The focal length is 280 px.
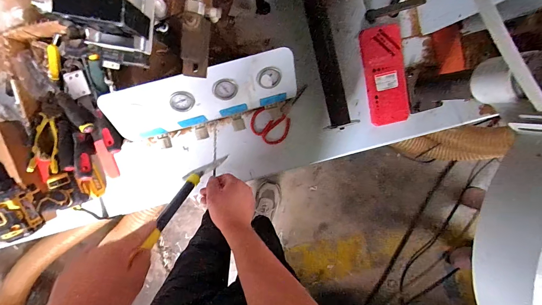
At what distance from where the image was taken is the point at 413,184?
1.521 meters

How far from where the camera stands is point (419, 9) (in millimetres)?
690

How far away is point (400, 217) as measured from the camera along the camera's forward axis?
4.896 feet

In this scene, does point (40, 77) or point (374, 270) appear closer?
point (40, 77)

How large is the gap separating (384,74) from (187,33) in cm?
51.5

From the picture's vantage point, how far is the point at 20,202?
0.468 metres

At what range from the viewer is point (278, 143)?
73.3 cm

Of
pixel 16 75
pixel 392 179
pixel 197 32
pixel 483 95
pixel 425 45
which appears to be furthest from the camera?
pixel 392 179

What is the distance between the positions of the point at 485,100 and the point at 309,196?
980 mm

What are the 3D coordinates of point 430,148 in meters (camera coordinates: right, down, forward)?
(0.745, -0.020, 1.295)

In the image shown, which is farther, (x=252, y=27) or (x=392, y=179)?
(x=392, y=179)

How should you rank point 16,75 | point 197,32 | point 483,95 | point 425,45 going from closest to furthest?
point 197,32, point 483,95, point 16,75, point 425,45

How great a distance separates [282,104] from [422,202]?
1.247 m

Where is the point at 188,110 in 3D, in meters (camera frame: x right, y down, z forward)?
(-0.168, -0.086, 0.565)

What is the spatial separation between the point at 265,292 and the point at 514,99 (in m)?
0.500

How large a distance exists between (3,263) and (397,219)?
1.936 metres

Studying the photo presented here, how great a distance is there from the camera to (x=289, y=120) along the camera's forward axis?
2.324ft

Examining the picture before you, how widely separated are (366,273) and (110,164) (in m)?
1.363

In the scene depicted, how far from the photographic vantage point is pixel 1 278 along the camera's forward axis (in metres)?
1.283

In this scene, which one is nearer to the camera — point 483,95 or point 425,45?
point 483,95

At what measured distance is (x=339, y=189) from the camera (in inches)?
56.03

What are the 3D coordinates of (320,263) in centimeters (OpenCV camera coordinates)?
(25.9, 58.3, 145.5)

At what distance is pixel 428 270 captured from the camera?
5.392 ft
